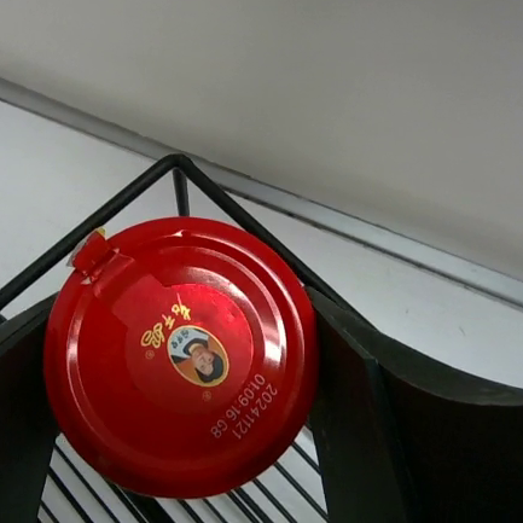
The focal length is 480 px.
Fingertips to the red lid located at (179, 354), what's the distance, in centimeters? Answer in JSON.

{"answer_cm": 4}

